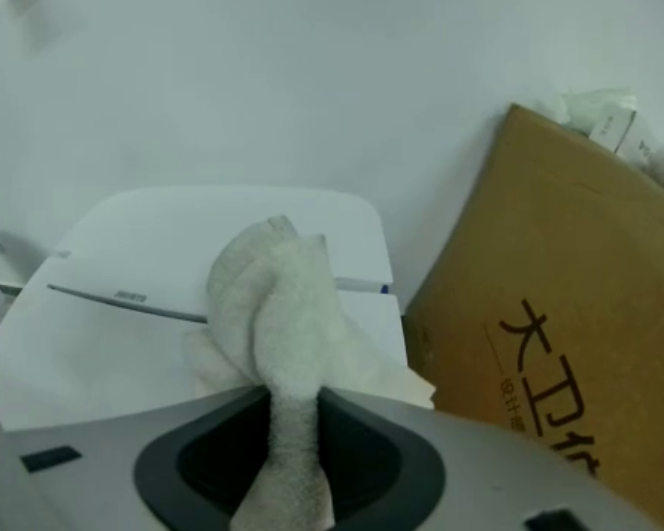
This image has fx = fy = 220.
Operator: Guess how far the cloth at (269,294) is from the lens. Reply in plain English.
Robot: The cloth at (269,294) lies at roughly 11.1 centimetres from the camera.
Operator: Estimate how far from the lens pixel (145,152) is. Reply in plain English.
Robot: By my estimate, pixel (145,152) is 29.1 centimetres from the camera.
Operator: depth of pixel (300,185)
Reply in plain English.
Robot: Pixel (300,185) sits 37.9 centimetres from the camera.
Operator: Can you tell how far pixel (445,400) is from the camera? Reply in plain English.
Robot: Relative to the camera, pixel (445,400) sits at a depth of 39.5 centimetres.
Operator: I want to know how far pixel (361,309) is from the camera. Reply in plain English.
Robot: Pixel (361,309) sits 16.6 centimetres from the camera.
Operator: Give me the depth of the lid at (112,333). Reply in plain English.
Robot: The depth of the lid at (112,333) is 11.5 centimetres.
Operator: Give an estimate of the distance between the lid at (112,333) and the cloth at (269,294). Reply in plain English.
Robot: The distance of the lid at (112,333) from the cloth at (269,294) is about 13.4 centimetres.
